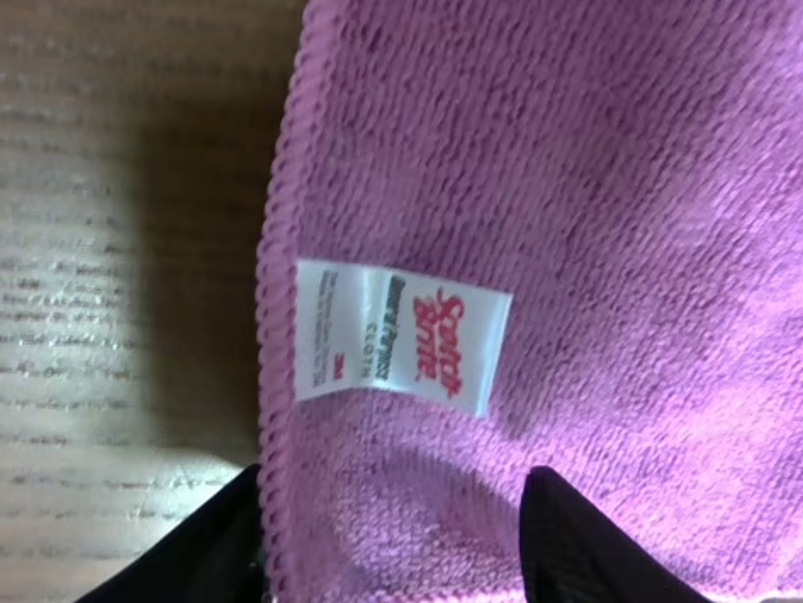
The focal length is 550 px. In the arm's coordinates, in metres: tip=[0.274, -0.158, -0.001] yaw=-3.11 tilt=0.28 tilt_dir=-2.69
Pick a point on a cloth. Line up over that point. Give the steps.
Cloth: at (632, 155)
Going straight down, the gripper lands at: (385, 477)
Offset right in the picture ≈ 0.041 m
Offset up in the picture ≈ 0.057 m
Picture right, in the arm's axes = (cos(yaw), sin(yaw)) = (cos(-3.11), sin(-3.11)) = (-1.000, -0.032)
Picture up, in the arm's axes = (-sin(yaw), cos(yaw)) = (0.032, -1.000)
Move = offset right × picture right + offset up × picture up = 0.041 × (-1.000, -0.032) + 0.057 × (0.032, -1.000) = (-0.039, -0.058) m
Target = tip + move = (0.274, -0.158) + (-0.039, -0.058) = (0.235, -0.216) m
Length of the move = √((-0.039)² + (-0.058)²) = 0.070 m
Lined up to begin with (within 0.02 m)? 0.070 ≥ 0.02, so no
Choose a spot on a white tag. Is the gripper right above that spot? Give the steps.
White tag: at (398, 330)
Going straight down, the gripper lands at: (385, 477)
Offset right in the picture ≈ 0.003 m
Offset up in the picture ≈ 0.028 m
Picture right, in the arm's axes = (cos(yaw), sin(yaw)) = (cos(-3.11), sin(-3.11)) = (-1.000, -0.032)
Picture up, in the arm's axes = (-sin(yaw), cos(yaw)) = (0.032, -1.000)
Move = offset right × picture right + offset up × picture up = 0.003 × (-1.000, -0.032) + 0.028 × (0.032, -1.000) = (-0.002, -0.028) m
Target = tip + move = (0.274, -0.158) + (-0.002, -0.028) = (0.272, -0.186) m
Length of the move = √((-0.002)² + (-0.028)²) = 0.028 m
Lined up (within 0.02 m)? 0.028 ≥ 0.02, so no
